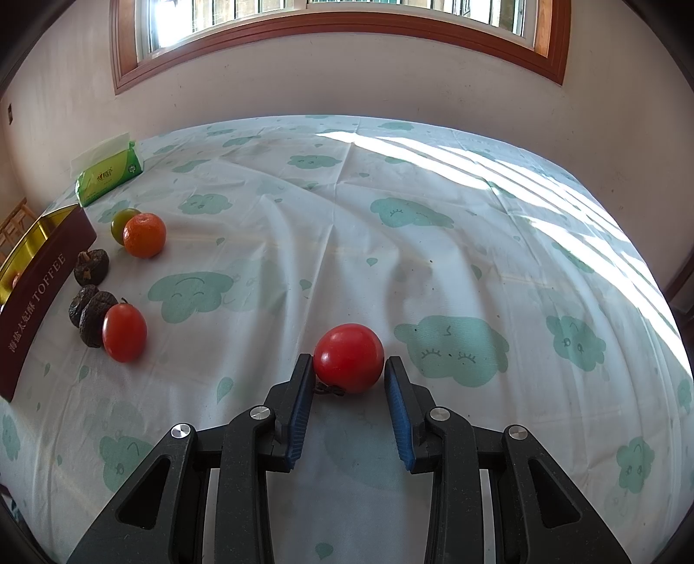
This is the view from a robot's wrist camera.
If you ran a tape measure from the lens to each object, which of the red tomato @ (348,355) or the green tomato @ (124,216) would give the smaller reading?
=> the red tomato
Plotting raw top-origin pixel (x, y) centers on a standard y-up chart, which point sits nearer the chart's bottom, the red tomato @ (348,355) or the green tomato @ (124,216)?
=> the green tomato
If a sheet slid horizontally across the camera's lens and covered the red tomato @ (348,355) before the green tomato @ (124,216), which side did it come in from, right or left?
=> right
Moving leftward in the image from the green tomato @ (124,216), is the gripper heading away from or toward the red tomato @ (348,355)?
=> away from
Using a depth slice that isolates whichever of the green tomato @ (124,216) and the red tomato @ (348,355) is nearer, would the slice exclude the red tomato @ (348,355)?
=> no
